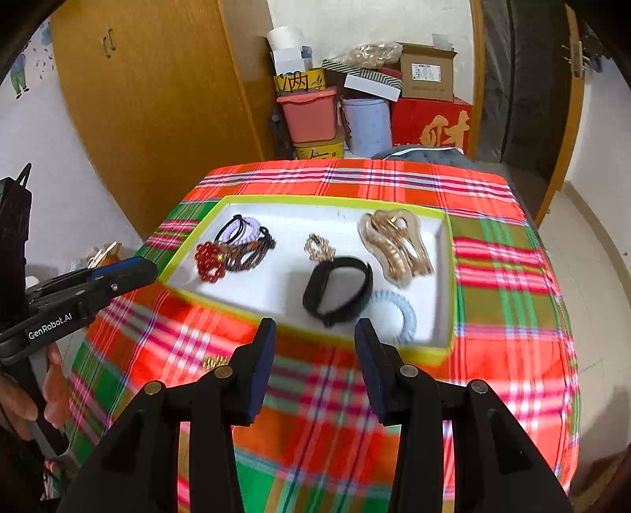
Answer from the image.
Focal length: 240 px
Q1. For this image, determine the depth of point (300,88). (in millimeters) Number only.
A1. 732

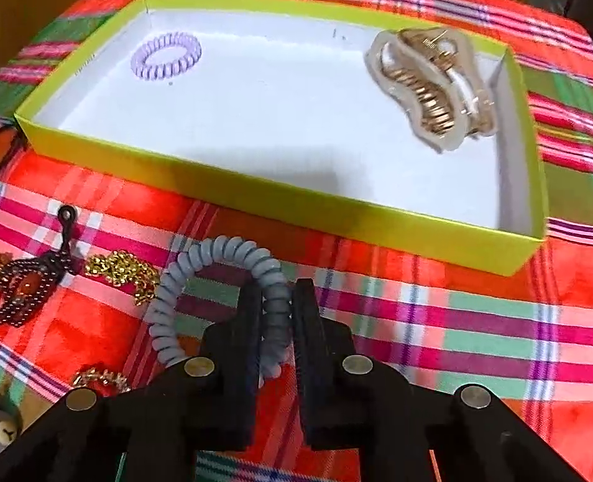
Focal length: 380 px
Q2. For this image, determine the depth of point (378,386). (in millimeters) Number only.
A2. 71

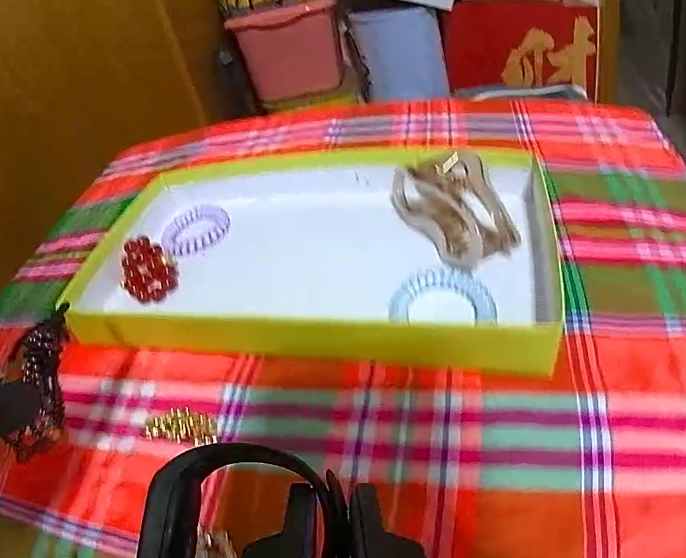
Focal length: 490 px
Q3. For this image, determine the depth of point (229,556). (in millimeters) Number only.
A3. 165

